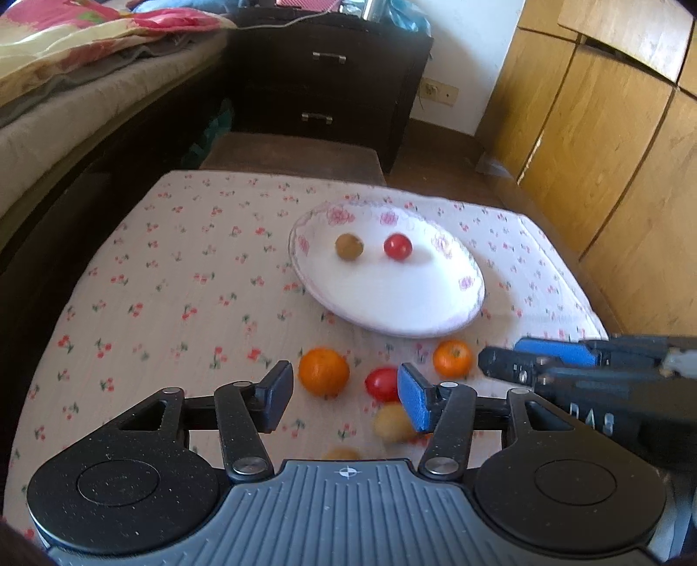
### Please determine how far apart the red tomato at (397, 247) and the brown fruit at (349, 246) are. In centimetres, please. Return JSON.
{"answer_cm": 4.9}

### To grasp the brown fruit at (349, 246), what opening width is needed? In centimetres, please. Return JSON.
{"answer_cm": 2.8}

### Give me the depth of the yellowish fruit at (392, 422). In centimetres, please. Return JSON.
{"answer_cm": 19.7}

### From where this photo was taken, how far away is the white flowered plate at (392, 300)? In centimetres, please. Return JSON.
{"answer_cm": 29.3}

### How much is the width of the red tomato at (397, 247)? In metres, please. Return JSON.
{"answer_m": 0.029}

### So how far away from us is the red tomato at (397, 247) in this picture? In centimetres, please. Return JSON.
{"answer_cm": 32.0}

